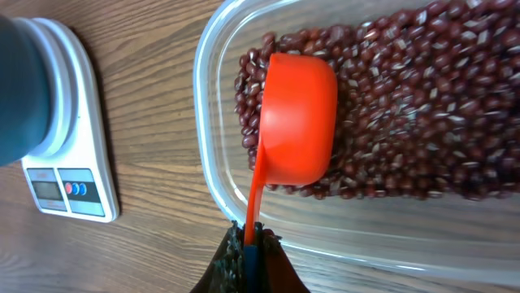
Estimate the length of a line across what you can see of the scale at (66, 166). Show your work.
Actual span: about 21.5 cm
Edge pixels: (40, 18), (76, 217)
Apparent span = sqrt((76 - 40)^2 + (217 - 18)^2) = 202 px
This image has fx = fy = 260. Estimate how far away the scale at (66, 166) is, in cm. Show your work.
Distance from the camera = focal length * actual span / apparent span = 260 * 21.5 / 202 = 27.7 cm
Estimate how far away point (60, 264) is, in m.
0.368
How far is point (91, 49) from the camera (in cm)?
27.5
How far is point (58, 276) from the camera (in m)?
0.375
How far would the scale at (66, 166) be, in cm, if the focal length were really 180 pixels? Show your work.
Distance from the camera = focal length * actual span / apparent span = 180 * 21.5 / 202 = 19.2 cm
